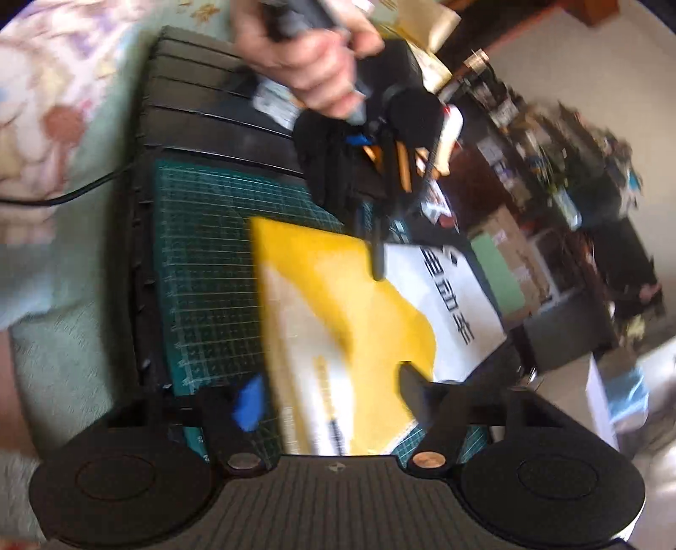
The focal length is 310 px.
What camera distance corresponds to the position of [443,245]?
1.449ft

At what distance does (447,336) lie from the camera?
1.057ft

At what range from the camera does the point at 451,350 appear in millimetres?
314

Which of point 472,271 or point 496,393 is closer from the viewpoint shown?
point 496,393

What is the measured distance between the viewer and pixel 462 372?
31.5 cm

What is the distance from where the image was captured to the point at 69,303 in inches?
5.47

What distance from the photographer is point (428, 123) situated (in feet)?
0.593

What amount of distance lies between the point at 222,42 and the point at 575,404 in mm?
622

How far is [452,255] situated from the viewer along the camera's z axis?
442 mm

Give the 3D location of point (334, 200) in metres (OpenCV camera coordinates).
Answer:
(-0.003, -0.067, 0.219)

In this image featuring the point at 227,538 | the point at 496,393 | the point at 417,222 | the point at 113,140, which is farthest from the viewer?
the point at 417,222

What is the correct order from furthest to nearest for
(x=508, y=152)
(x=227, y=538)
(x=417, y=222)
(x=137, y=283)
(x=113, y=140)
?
(x=508, y=152), (x=417, y=222), (x=113, y=140), (x=137, y=283), (x=227, y=538)

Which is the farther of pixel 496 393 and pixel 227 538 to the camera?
pixel 496 393

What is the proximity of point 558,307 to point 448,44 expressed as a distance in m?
2.103

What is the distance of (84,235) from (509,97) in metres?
2.355

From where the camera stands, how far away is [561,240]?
4.678 feet

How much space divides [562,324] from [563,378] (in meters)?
1.823

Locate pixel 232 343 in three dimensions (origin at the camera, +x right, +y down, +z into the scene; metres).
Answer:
(-0.061, 0.028, 0.170)

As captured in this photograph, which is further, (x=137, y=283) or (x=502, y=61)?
(x=502, y=61)

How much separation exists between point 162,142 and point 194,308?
0.142m

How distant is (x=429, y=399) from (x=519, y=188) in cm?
199.7

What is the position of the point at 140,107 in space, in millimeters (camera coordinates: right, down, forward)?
(-173, -163, 196)

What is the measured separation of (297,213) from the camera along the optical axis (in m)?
0.257
